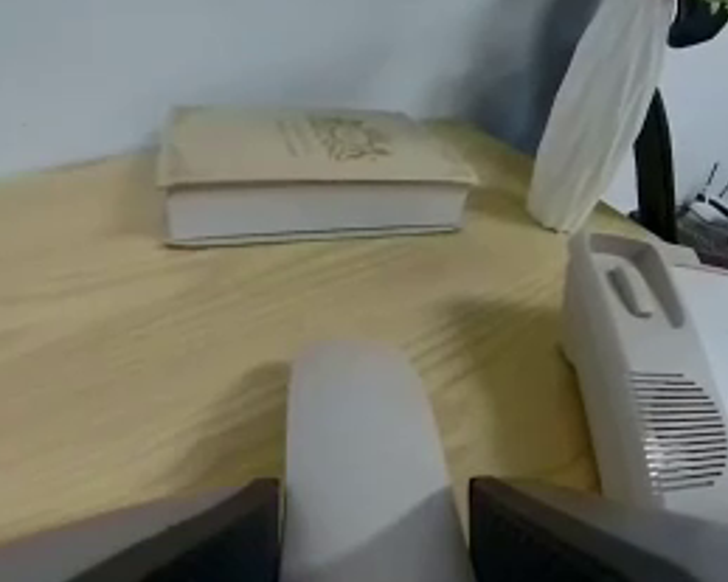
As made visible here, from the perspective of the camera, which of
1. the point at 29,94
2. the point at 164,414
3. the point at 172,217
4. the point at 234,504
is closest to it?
the point at 234,504

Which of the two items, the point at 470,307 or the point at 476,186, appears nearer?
the point at 470,307

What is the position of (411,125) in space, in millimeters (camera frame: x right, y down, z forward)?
(44, -155, 378)

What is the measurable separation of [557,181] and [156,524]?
0.361 metres

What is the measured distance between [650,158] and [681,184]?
1686mm

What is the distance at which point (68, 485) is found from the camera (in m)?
0.144

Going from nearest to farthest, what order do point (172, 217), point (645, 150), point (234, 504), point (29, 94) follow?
1. point (234, 504)
2. point (172, 217)
3. point (29, 94)
4. point (645, 150)

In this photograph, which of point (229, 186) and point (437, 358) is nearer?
point (437, 358)

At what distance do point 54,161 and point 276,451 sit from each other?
13.00 inches

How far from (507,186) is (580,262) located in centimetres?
23.4

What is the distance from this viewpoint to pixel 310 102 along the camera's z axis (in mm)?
434

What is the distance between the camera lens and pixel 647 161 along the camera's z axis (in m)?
0.376

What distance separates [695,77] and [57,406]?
166.4cm

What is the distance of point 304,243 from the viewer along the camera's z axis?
11.44 inches

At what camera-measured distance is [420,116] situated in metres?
0.538

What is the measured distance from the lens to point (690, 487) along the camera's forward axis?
13.9 cm

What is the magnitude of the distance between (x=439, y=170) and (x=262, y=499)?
0.270m

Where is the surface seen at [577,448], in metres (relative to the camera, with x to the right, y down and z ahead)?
(0.108, 0.081, 0.195)

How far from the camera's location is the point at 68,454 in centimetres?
15.4

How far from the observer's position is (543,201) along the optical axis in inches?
13.85

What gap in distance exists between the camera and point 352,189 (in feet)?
0.917

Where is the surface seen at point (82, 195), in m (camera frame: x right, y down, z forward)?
(-0.221, -0.074, 0.295)

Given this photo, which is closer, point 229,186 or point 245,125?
point 229,186
